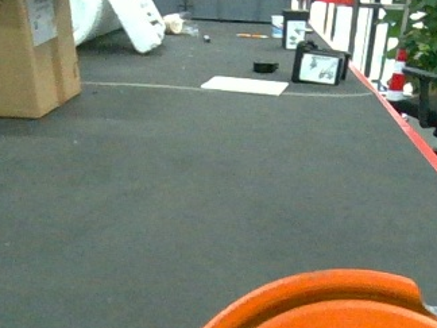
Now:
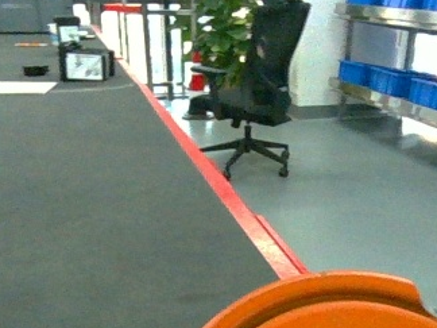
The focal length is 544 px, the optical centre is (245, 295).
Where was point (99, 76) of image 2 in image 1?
[331, 79]
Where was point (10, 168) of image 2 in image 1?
[260, 185]
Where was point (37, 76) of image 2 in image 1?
[266, 73]
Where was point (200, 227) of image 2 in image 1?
out of view
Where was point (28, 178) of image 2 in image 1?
[282, 202]
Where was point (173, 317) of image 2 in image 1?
out of view
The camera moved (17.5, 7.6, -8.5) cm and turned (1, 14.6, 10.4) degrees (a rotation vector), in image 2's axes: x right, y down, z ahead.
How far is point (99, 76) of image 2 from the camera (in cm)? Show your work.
Match in image 1: (331, 79)
Lens distortion: small
Without the rotation = (331, 79) rotated by (-1, -14.6, -10.4) degrees = (153, 90)
Shift in x = 153 - 99 = 54 px
Pixels from centre = 153 - 245 = -92 px
Depth = (focal length * move right - pixels from centre * move ahead) / shift = (544 * 17.5 - (-92) * (-8.5)) / 54 = (9520 - 782) / 54 = 8738 / 54 = 161.8 cm
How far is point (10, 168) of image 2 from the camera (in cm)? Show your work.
Match in image 1: (260, 185)
Lens distortion: small
Without the rotation = (260, 185) rotated by (-1, -14.6, -10.4) degrees = (100, 204)
Shift in x = 100 - 10 = 90 px
Pixels from centre = 100 - 245 = -145 px
Depth = (focal length * move right - pixels from centre * move ahead) / shift = (544 * 17.5 - (-145) * (-8.5)) / 90 = (9520 - 1232.5) / 90 = 8287.5 / 90 = 92.1 cm
